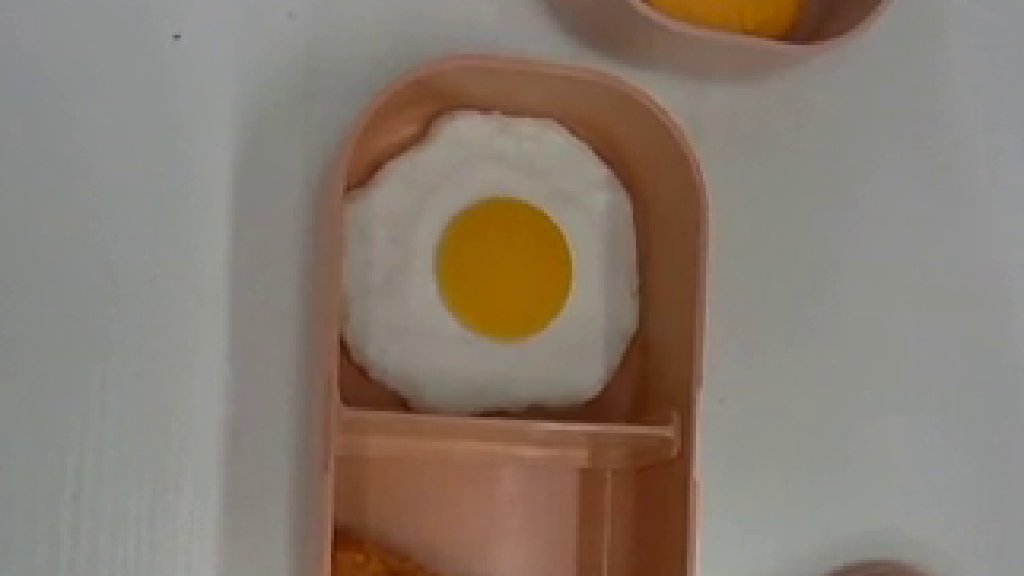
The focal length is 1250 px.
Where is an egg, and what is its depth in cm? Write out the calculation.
Pixel: (491, 265)
Edges: (491, 112), (491, 412)
Size in the image = 412 - 112 = 300 px
Real size ~ 8.4 cm
Depth = focal length * real size / size in the image = 1250 * 8.4 / 300 = 35.0 cm
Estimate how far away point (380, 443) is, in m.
0.346
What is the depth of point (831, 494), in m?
0.393
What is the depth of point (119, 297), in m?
0.335
